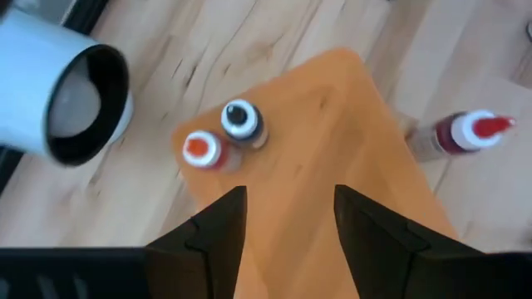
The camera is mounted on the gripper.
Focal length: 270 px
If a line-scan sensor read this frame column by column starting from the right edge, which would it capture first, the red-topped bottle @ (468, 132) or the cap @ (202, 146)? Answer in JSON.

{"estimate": "the red-topped bottle"}

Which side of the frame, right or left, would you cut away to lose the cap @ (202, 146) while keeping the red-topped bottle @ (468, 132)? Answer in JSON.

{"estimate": "left"}

